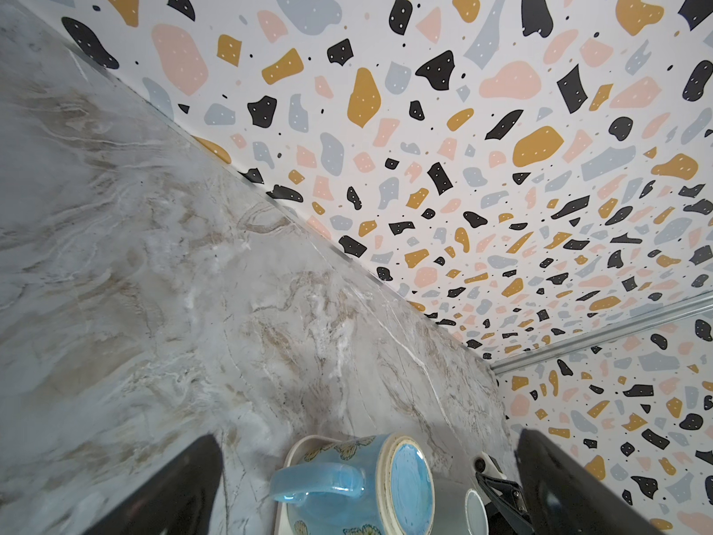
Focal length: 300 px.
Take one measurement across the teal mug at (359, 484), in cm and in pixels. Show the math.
Real size: about 14.6 cm
Edge pixels: (270, 484), (432, 484)
Size in the image = 432 - 270 = 162 px
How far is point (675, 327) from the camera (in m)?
0.744
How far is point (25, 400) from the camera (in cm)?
19.2
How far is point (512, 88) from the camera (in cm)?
37.2
